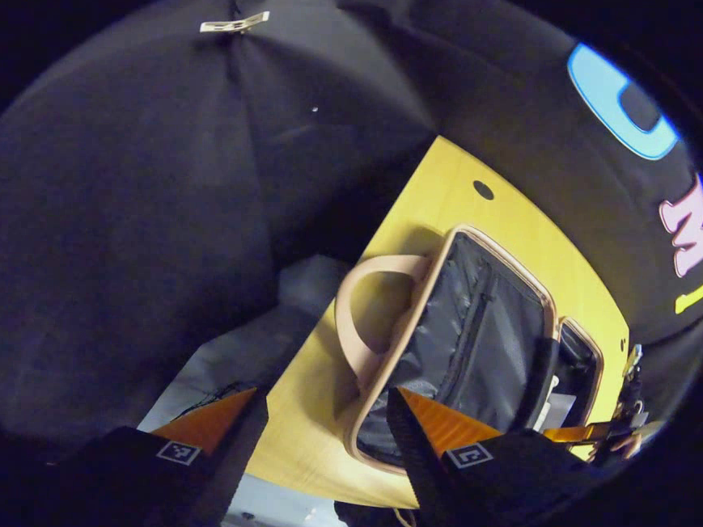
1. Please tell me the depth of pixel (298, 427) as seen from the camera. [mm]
Its depth is about 196 mm.
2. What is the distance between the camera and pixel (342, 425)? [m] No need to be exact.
Somewhere near 0.21 m.
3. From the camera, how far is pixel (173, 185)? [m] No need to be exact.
0.30 m.
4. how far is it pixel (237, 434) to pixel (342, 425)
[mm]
Straight line: 168 mm.
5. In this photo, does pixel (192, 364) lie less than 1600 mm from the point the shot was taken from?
Yes
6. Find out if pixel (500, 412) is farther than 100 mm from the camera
Yes
